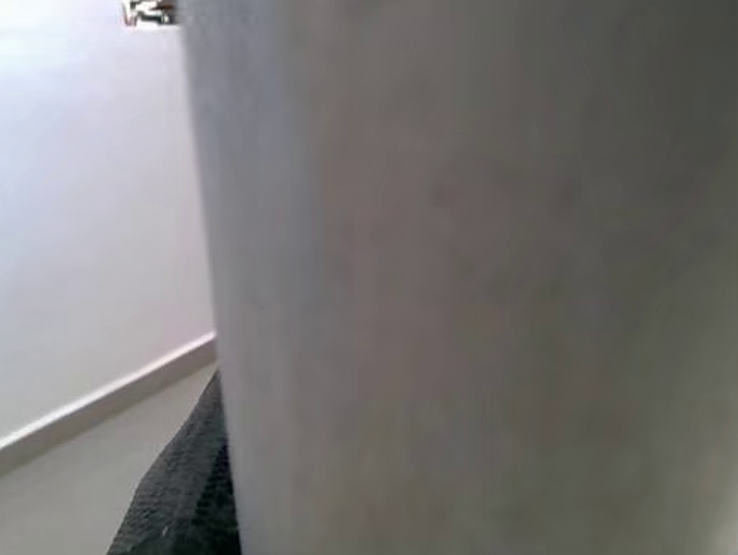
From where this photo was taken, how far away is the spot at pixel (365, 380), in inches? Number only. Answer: 2
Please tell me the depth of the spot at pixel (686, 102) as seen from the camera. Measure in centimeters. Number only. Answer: 4
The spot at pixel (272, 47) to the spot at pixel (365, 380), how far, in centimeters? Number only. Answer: 3
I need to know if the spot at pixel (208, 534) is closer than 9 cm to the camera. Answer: Yes
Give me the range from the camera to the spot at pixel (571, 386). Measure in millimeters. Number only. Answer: 49
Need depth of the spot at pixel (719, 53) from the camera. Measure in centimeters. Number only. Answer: 4
